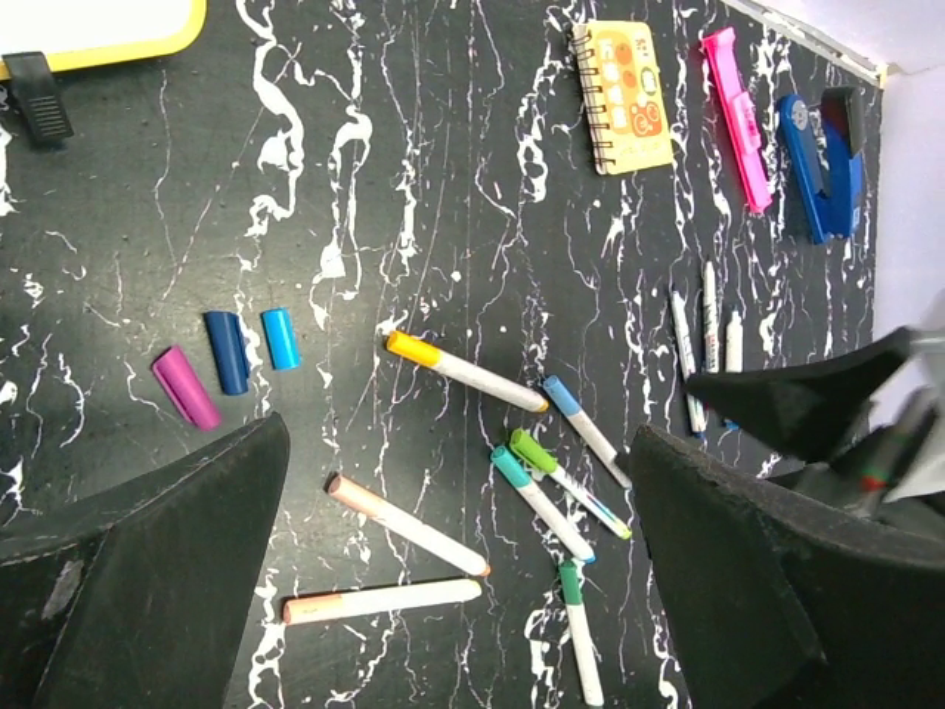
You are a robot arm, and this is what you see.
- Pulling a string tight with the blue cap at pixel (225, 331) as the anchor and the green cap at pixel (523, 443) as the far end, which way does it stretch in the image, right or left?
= right
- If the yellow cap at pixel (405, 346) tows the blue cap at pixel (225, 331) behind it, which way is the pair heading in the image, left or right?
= right
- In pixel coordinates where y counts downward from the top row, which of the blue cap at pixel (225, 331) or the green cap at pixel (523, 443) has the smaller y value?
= the blue cap
